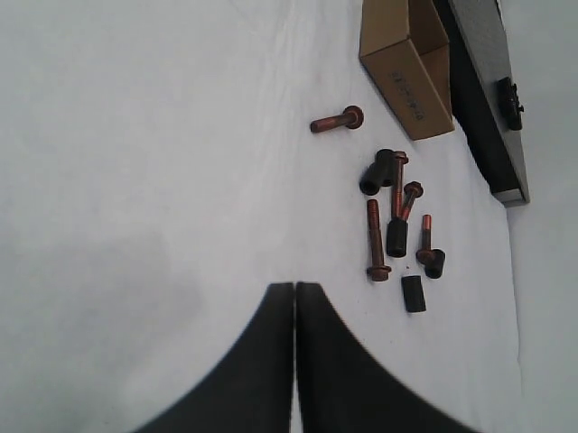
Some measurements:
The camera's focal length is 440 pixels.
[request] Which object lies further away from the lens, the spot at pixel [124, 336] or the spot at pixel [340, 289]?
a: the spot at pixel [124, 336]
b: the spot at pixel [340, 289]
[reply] b
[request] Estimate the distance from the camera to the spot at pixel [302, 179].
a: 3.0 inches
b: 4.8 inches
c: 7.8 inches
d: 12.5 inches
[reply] d
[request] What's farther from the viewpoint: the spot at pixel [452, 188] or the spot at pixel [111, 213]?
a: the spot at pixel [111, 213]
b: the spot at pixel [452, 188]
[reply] b
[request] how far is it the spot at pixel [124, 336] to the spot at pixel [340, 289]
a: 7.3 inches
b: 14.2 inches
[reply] a
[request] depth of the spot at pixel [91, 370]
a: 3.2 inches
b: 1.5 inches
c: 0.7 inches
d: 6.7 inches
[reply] d
